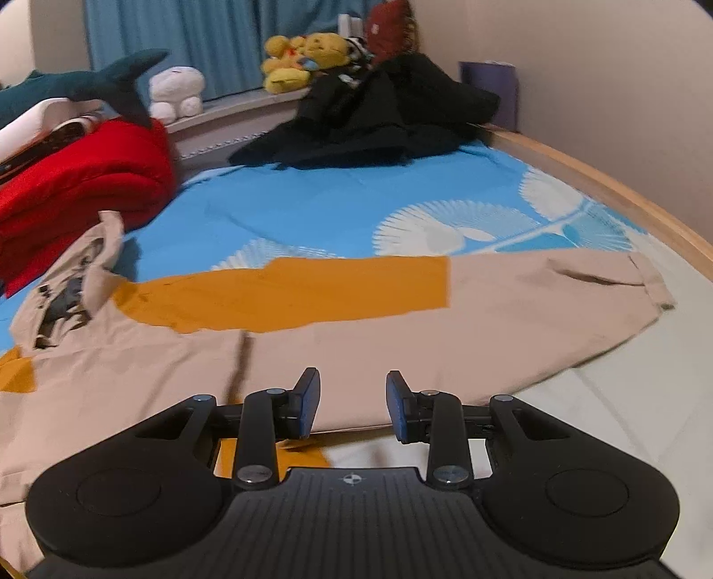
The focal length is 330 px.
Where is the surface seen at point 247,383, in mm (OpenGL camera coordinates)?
(-96, -75, -277)

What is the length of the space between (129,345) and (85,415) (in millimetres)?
103

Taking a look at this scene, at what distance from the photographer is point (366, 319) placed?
31.8cm

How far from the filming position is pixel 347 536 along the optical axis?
41mm

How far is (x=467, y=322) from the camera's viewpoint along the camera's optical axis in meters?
0.303

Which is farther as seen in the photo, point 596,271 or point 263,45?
point 263,45

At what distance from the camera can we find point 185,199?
25.63 inches

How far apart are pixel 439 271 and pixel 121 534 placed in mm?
368

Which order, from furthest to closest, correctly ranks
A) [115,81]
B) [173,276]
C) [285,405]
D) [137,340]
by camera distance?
[115,81] > [173,276] > [137,340] > [285,405]

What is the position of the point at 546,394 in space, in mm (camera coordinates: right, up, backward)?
(171, -86, -254)

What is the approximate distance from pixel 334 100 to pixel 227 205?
1.398 feet

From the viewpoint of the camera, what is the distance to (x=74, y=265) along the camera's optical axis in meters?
0.428

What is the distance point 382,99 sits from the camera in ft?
2.175

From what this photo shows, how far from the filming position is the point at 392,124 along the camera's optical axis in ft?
2.151

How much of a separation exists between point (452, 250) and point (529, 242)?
122 mm

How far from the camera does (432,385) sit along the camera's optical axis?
252 mm

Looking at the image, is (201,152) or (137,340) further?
(201,152)

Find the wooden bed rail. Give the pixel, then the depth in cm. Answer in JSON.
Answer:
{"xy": [624, 196], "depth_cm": 43.5}
